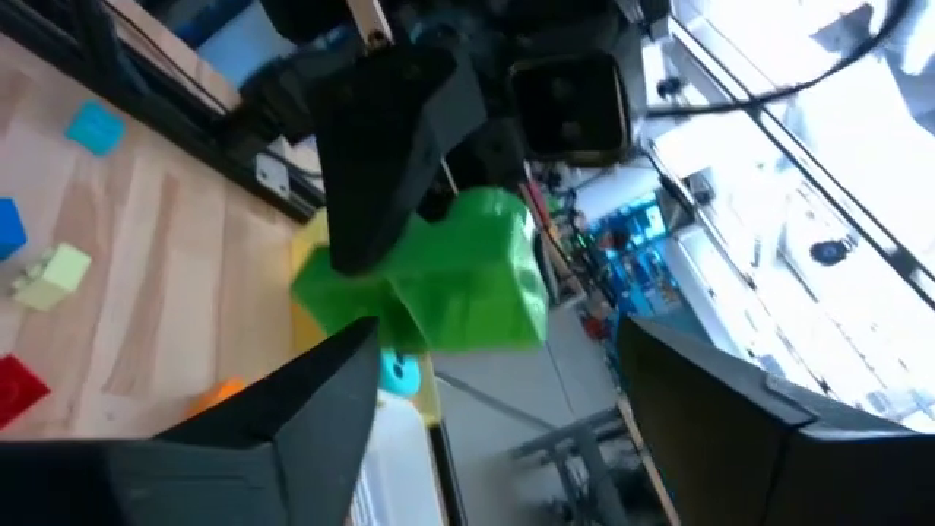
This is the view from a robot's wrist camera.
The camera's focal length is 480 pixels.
Operator: Please check if the fingers are aligned to the block located at 460,285 within 3cm. Answer yes or no.
Robot: Yes.
